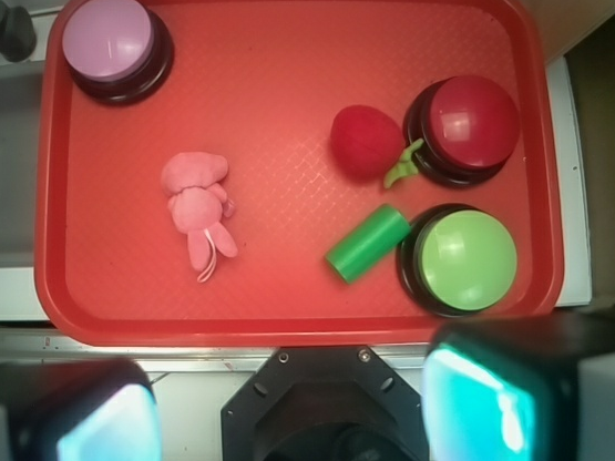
camera distance: the spot at (96, 42) less than the spot at (525, 16)? Yes or no?
Yes.
How much distance lies between the spot at (91, 258) and the whole tray located at (290, 298), point to point?
0.159 m.
I need to know if the whole tray located at (290, 298) is closer than 0.5 m to the camera. Yes or no?
Yes.
For this image, determine the depth of the spot at (203, 89).
0.292 m.
Along the viewing direction, how far away is the spot at (91, 258)?
0.274 m.
